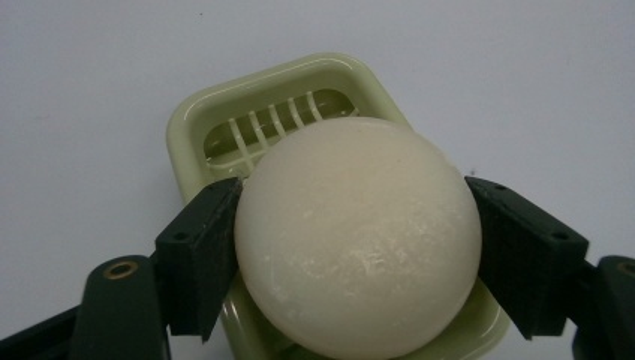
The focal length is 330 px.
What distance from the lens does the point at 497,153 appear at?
156 millimetres

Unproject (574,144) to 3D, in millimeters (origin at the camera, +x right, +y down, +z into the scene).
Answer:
(128, -18, 160)

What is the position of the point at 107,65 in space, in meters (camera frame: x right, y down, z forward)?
(-0.111, -0.060, 0.169)

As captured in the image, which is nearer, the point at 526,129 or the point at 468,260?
the point at 468,260

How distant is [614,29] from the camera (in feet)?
0.650

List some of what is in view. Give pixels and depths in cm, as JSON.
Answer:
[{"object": "soap", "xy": [358, 240], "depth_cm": 7.1}]

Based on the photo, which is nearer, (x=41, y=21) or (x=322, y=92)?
(x=322, y=92)

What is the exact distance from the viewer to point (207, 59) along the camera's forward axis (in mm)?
174

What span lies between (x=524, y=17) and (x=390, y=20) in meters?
0.086

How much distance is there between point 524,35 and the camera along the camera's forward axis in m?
0.193

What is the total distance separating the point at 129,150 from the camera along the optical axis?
14.8 cm

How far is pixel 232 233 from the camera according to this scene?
0.272 feet

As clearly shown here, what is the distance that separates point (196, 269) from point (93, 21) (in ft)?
0.620

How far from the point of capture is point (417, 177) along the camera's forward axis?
7.8cm

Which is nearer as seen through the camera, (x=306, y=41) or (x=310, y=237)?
(x=310, y=237)

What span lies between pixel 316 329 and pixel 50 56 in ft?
0.655

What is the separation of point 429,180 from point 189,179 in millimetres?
77

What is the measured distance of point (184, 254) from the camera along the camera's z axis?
0.212 ft
